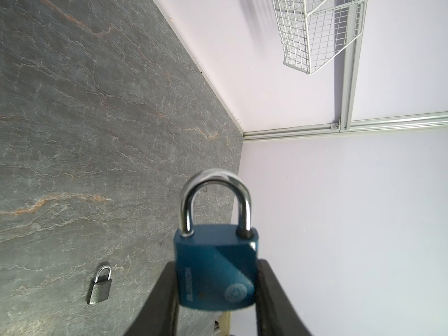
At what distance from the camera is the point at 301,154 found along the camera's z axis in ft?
2.57

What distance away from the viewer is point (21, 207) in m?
0.22

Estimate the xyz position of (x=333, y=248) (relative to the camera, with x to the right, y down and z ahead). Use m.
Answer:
(0.356, 0.245, 0.643)

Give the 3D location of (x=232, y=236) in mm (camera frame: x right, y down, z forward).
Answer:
(3, 28, 83)

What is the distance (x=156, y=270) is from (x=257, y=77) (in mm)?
583

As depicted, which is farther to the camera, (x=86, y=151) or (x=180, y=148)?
(x=180, y=148)

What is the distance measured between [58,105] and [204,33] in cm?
39.7

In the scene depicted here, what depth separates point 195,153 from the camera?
0.54 meters

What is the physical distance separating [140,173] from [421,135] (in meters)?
0.85

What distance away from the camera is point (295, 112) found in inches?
28.61

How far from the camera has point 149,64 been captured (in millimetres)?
395

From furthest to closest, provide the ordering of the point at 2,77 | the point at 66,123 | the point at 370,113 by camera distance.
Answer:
the point at 370,113, the point at 66,123, the point at 2,77

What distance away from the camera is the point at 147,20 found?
1.283ft

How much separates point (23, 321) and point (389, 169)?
0.92 m

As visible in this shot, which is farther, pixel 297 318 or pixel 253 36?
pixel 253 36

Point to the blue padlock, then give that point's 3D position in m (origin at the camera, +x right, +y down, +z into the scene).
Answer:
(215,262), at (-0.004, 0.037, 0.080)

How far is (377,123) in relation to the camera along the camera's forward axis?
26.89 inches

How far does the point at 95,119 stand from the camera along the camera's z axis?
11.75 inches
